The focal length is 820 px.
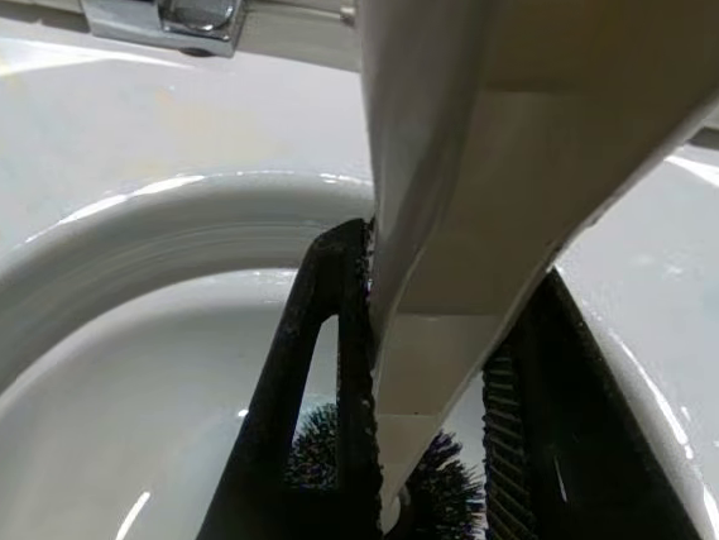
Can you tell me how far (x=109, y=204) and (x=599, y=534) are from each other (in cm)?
24.0

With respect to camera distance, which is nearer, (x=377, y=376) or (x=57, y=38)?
(x=377, y=376)

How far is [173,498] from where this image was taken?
0.38 meters

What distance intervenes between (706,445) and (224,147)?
0.626ft

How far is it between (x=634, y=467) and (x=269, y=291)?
0.27 meters

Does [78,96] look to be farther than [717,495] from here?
Yes

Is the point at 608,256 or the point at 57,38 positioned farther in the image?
the point at 57,38

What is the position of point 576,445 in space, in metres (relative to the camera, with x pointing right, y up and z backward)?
(0.022, -0.018, -0.084)

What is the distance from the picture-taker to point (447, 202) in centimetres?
7.0

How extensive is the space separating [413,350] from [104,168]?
222 millimetres

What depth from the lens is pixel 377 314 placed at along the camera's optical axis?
0.10 m

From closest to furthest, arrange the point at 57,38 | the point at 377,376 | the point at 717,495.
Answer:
the point at 377,376 < the point at 717,495 < the point at 57,38

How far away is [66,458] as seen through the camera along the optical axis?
0.34 metres

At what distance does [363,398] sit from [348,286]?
0.02m

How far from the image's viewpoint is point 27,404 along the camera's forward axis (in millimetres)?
322

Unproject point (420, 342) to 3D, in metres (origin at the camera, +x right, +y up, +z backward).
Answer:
(0.007, -0.008, -0.092)

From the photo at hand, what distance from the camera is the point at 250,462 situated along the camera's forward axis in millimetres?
82

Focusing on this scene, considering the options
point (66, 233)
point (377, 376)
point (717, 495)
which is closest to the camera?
point (377, 376)

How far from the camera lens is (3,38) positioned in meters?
0.31

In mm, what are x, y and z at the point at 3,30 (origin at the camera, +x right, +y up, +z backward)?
(-137, 92, -311)

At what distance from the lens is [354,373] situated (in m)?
0.10

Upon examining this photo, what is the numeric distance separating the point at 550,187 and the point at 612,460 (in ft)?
0.10

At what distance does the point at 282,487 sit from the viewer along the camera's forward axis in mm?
80
